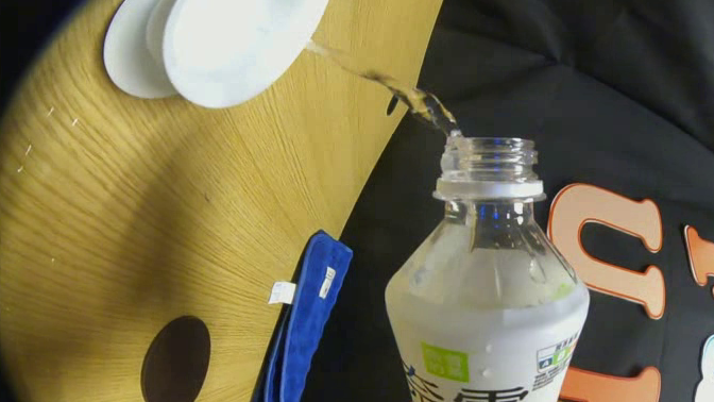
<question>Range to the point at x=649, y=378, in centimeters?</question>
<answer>The camera is 37.5cm from the point at x=649, y=378.</answer>
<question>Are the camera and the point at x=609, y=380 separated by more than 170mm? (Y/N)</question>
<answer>Y</answer>
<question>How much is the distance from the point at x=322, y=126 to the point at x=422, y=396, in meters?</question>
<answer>Straight line: 0.395m.</answer>
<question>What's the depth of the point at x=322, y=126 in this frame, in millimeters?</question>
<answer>The camera is 432mm from the point at x=322, y=126.</answer>
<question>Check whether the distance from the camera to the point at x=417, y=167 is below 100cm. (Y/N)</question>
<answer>Y</answer>
